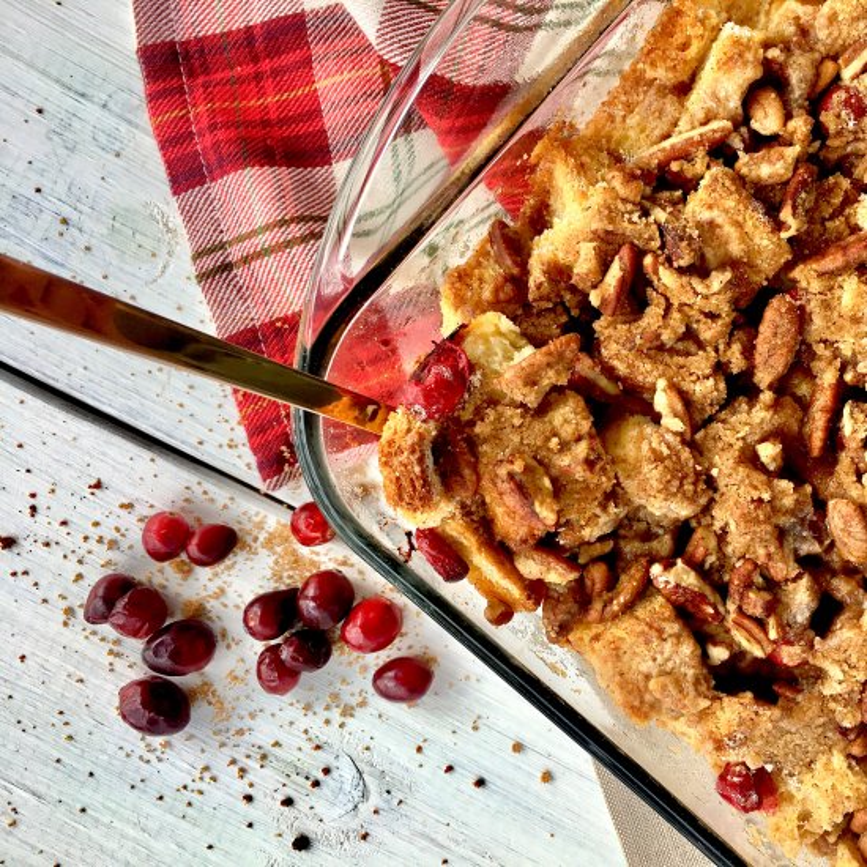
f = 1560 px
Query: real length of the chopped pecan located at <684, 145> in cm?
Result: ~2.7 cm
